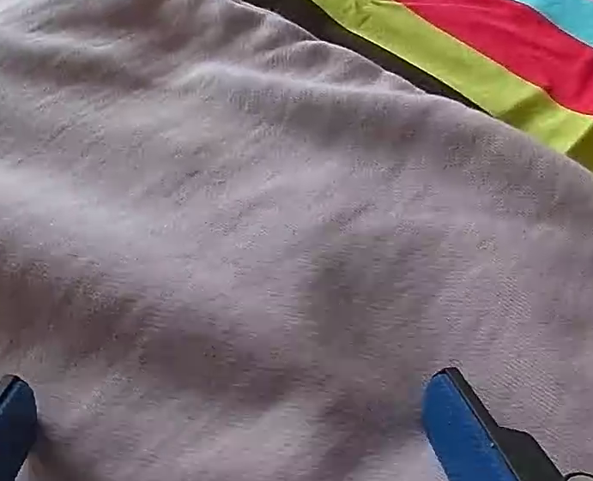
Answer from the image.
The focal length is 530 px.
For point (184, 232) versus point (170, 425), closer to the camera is point (170, 425).
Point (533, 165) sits 15.0 cm from the camera.
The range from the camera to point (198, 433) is 10.9 cm.
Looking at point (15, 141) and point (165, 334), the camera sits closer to point (165, 334).
